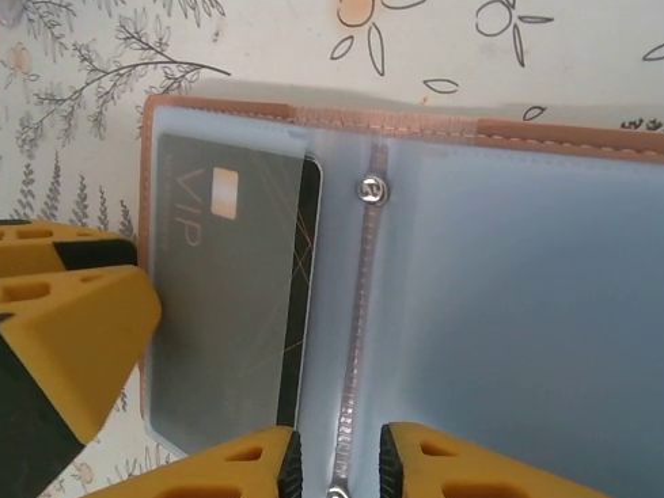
> Between the card at (228, 299) and the surface at (636, 343), what's the distance?
(A) 14 cm
(B) 23 cm
(C) 9 cm
C
> Is the card at (228, 299) less than 21 cm away from where the picture was taken?
(A) No
(B) Yes
B
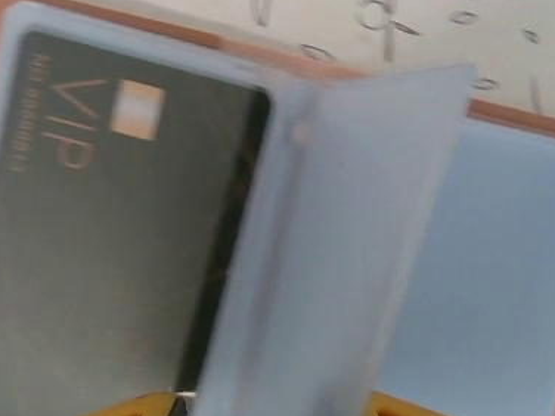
> Between the black VIP credit card at (101, 254) and the surface at (67, 121), what's the distance?
(A) 7 cm
(B) 12 cm
(C) 3 cm
(D) 5 cm
C
> Is the black VIP credit card at (101, 254) less than 7.2 cm away from where the picture was taken?
(A) Yes
(B) No
B
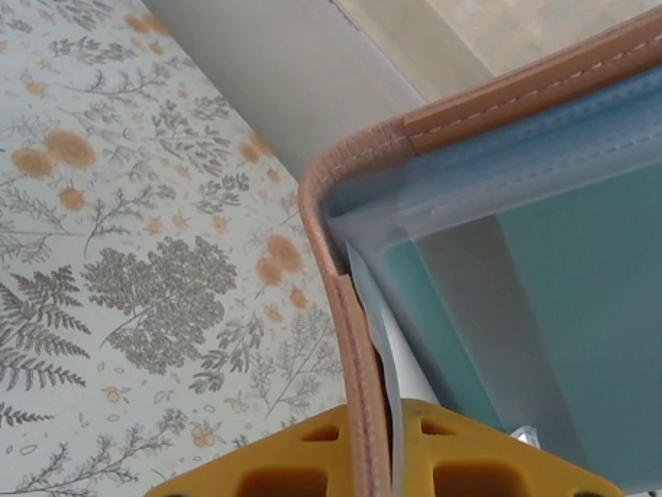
> Between the card holder at (593, 61) and the surface at (472, 335), what's the distance?
(A) 4 cm
(B) 5 cm
B
> Is the card holder at (593, 61) less than 4 cm away from where the picture was taken?
(A) No
(B) Yes
A
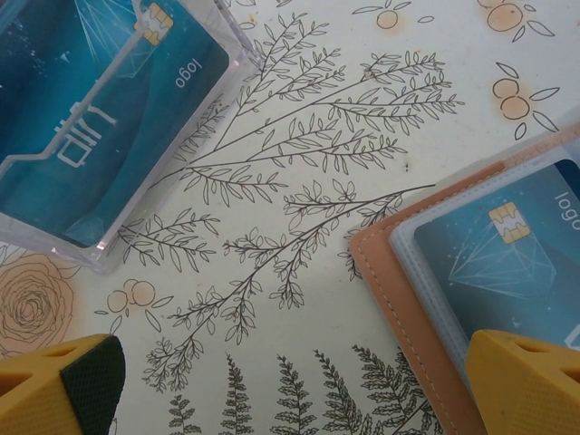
> Between the surface at (381, 214) and the surface at (52, 289), what's the distance?
(A) 7 cm
(B) 13 cm
B
> Is the surface at (297, 247) less than 20 cm away from where the picture was taken?
(A) No
(B) Yes
B
